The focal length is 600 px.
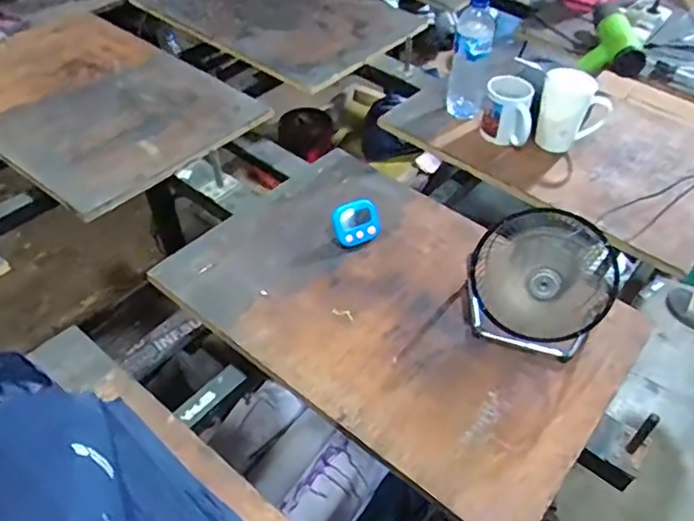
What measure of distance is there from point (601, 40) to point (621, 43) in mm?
64

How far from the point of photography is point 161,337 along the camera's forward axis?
170.6cm

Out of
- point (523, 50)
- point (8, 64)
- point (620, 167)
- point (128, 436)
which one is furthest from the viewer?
point (523, 50)

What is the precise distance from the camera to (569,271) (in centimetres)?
74.0

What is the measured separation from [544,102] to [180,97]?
0.692m

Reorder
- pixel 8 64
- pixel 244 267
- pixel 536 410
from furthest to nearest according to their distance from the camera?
pixel 8 64, pixel 244 267, pixel 536 410

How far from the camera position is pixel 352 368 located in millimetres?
735

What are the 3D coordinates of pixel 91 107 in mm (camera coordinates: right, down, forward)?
(-476, -286, 1165)

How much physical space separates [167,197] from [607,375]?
1423 millimetres

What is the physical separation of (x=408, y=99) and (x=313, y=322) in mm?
661

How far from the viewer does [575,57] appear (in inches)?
54.95

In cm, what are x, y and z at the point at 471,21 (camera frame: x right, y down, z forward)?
(21.4, -41.2, 101.4)

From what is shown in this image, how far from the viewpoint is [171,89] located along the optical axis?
1.210 meters

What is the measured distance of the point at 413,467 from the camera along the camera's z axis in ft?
2.160

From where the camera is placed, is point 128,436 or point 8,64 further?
point 8,64

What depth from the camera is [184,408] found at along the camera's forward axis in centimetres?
79.7

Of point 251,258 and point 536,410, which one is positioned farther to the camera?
point 251,258

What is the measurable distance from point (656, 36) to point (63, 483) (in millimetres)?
1537

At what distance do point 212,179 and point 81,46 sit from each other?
56.4 centimetres

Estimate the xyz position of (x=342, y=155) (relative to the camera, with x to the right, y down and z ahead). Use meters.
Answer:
(-0.006, -0.181, 1.038)

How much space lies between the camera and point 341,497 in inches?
51.28

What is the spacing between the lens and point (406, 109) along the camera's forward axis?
1288 millimetres

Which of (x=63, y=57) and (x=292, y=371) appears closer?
(x=292, y=371)
